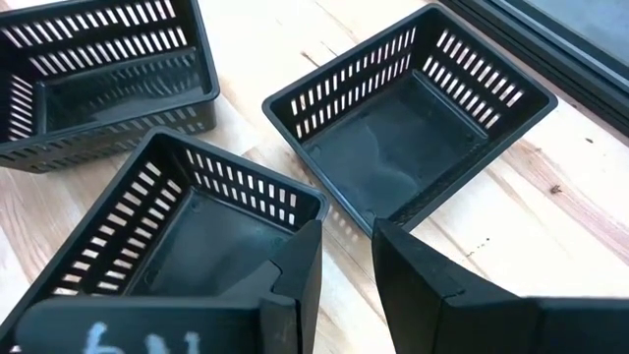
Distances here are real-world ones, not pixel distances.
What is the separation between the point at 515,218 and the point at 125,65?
1.139 ft

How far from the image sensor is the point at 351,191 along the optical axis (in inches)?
9.55

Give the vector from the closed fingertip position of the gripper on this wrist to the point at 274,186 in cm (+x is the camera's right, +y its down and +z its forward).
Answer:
(-3.7, -1.5, 8.3)

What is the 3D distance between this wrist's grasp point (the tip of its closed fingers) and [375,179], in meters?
0.143

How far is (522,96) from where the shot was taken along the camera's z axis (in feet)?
0.740

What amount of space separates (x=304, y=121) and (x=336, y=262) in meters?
0.104

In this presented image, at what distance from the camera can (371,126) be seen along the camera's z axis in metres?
0.265

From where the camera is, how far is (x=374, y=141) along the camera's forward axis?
26.0 cm

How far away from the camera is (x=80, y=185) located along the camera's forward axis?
23.6cm

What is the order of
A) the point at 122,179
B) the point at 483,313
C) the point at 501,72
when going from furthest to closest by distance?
the point at 501,72, the point at 122,179, the point at 483,313

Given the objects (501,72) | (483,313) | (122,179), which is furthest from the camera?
(501,72)

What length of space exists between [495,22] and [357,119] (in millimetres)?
170

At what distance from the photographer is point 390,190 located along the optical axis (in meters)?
0.243

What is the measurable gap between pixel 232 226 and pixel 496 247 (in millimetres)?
191

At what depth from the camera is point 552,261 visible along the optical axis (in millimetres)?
226

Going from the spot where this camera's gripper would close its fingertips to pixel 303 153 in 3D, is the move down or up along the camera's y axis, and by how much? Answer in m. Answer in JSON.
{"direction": "up", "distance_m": 0.034}

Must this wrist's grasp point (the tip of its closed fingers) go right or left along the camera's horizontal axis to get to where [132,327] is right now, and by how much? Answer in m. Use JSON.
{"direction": "left", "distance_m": 0.030}

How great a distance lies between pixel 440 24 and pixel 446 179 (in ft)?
0.395

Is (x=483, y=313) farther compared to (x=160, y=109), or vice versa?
(x=160, y=109)

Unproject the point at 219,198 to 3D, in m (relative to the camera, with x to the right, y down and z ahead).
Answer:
(-0.072, 0.013, 0.232)

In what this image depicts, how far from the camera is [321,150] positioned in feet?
0.836

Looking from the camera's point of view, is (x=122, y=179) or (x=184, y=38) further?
(x=184, y=38)

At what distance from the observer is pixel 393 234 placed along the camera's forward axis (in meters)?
0.090

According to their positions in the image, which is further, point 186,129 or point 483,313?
point 186,129

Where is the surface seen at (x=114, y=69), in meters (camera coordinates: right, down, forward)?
(-0.179, -0.097, 0.277)

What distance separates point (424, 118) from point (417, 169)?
4.9cm

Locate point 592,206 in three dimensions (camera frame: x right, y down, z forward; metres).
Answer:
(0.211, 0.021, 0.243)
